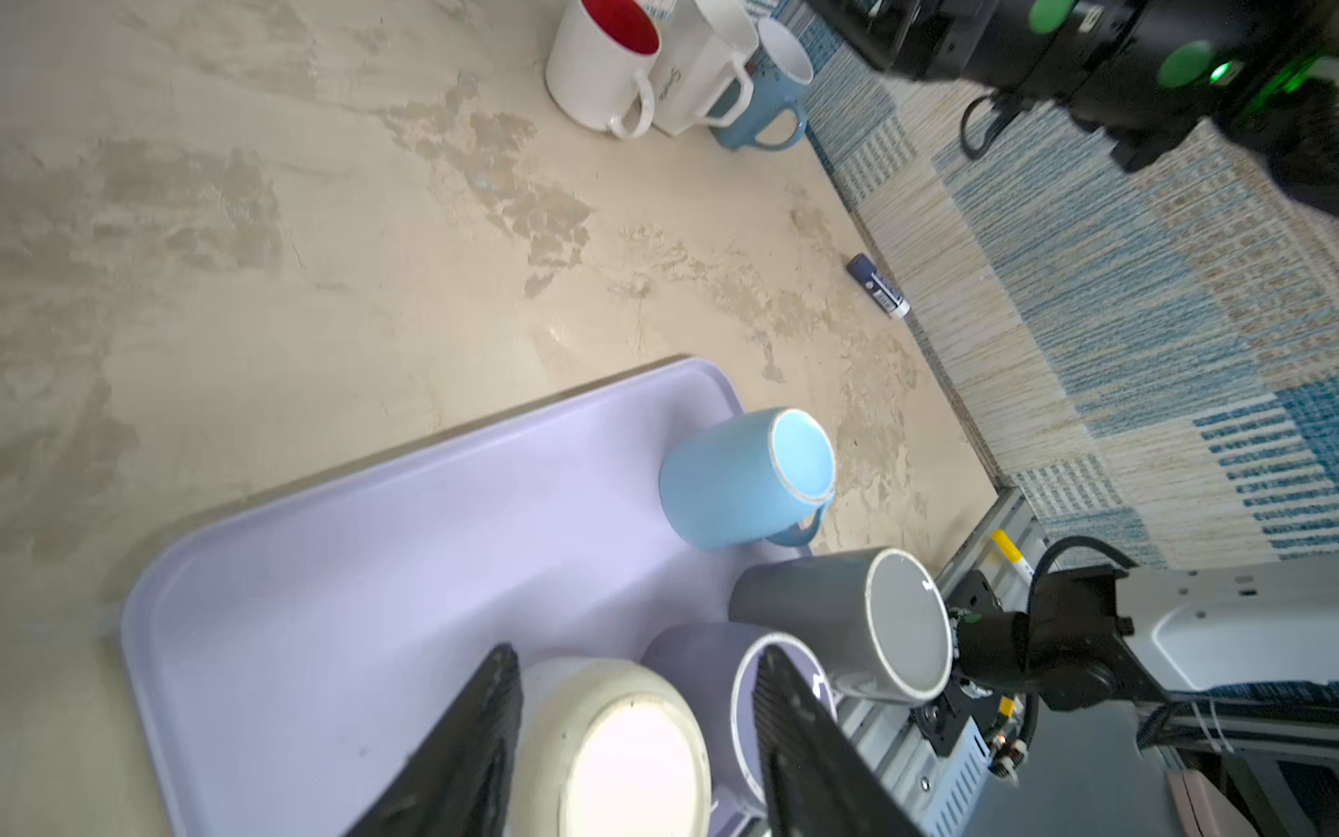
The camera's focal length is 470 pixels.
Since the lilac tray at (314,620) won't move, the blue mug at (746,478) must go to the left in the image to meet it.
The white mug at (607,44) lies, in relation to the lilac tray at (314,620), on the right side of it in the image.
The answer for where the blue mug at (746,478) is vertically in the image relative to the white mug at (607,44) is down.
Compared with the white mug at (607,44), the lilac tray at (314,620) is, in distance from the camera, closer.
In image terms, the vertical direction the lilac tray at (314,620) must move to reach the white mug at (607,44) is up.
